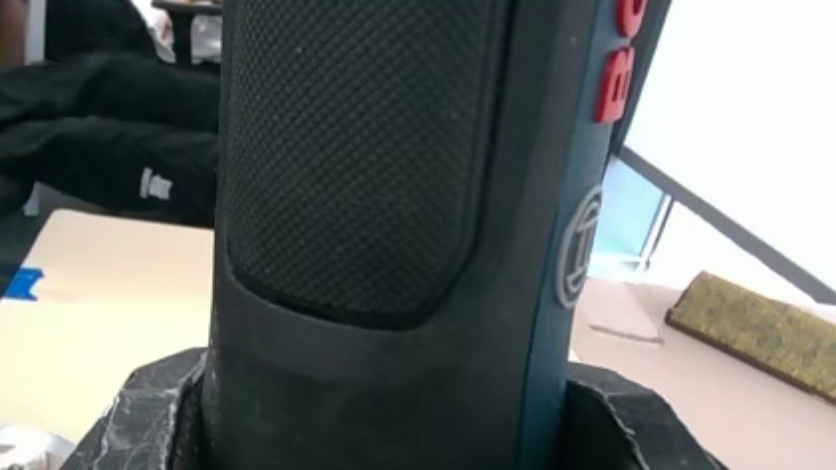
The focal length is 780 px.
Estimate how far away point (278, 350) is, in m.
0.067
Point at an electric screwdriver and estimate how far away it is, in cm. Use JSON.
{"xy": [423, 102], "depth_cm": 5.8}
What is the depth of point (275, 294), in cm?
6.6
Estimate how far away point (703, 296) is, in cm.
64.4
